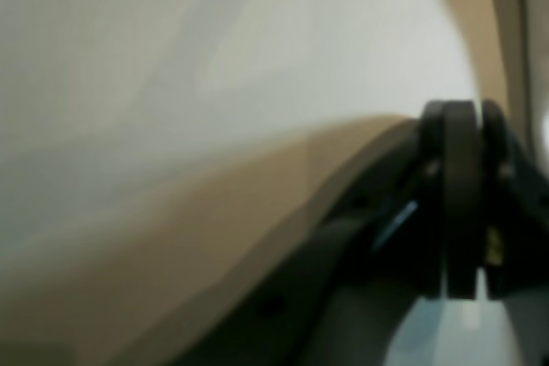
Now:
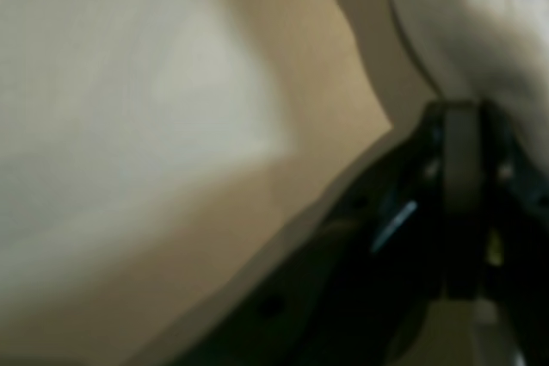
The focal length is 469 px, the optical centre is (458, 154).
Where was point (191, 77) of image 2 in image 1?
out of view
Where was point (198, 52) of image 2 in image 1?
out of view
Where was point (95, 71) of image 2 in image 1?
out of view
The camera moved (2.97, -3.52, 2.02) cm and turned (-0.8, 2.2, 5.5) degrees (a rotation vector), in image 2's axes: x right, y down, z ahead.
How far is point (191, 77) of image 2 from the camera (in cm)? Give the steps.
Same point in image 1: out of view, so can't triangulate
Depth ~ 10.1 cm
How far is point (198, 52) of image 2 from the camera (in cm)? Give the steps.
Same point in image 1: out of view, so can't triangulate
Depth ~ 10.1 cm
